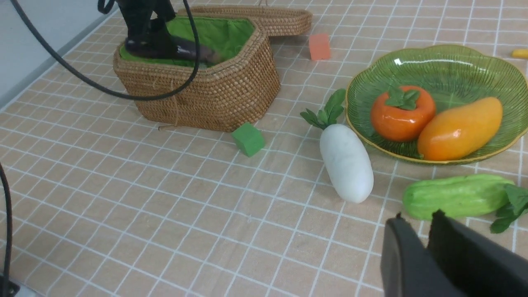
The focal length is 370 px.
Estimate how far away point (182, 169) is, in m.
0.602
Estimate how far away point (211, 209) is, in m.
0.536
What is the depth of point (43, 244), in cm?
56.3
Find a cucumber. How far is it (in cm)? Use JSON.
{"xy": [468, 195], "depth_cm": 41.9}
